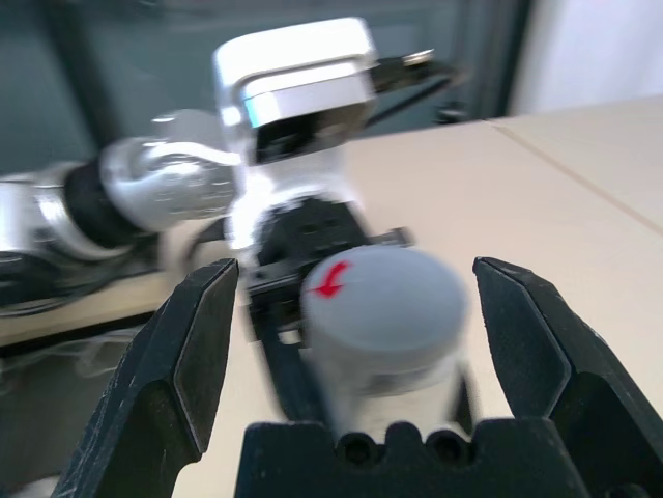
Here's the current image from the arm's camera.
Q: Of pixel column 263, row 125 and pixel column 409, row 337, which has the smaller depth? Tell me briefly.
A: Pixel column 409, row 337, it seems.
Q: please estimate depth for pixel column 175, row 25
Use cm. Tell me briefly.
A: About 125.6 cm.
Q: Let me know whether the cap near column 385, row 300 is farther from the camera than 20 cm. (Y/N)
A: N
